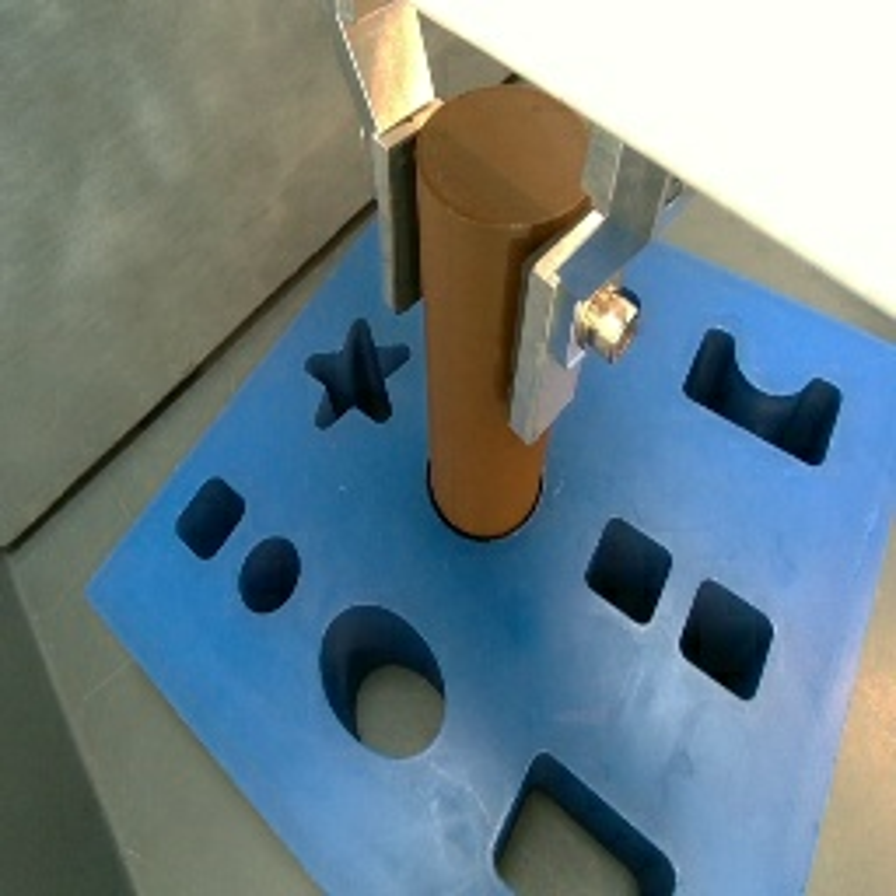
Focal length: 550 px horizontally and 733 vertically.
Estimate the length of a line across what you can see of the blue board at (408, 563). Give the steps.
Actual size ~ 26.3 cm
Opposite edges: (119, 546), (874, 592)
Size in the image = sqrt((874 - 119)**2 + (592 - 546)**2) = 756 px
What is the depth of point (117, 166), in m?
0.286
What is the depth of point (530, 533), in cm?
19.2
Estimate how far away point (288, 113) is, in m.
0.324
